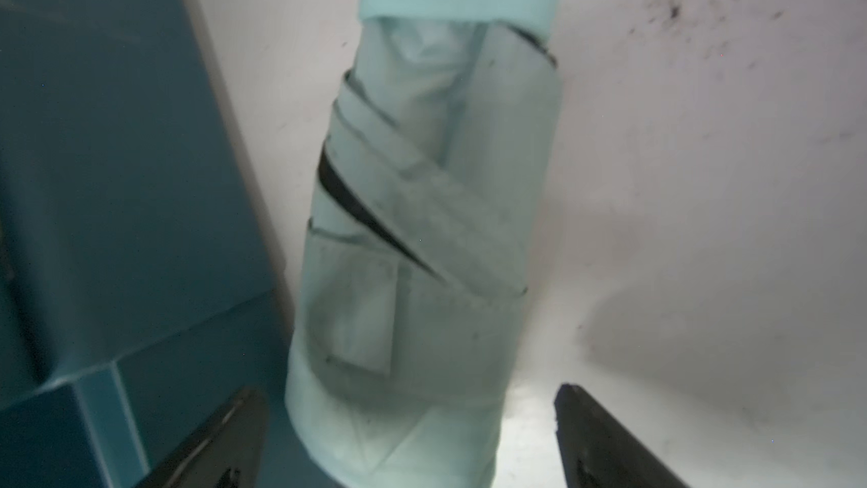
> With 4 centimetres more along my pointing direction, would I still be short of the folded pale green umbrella @ (430,223)? True or false?
False.
> Move the end effector until it points at the folded pale green umbrella @ (430,223) — how far in each direction, sideways and vertical? Report lengths in centimeters. No need to be exact. Say it as you would aloud.
Right: one centimetre, up: five centimetres.
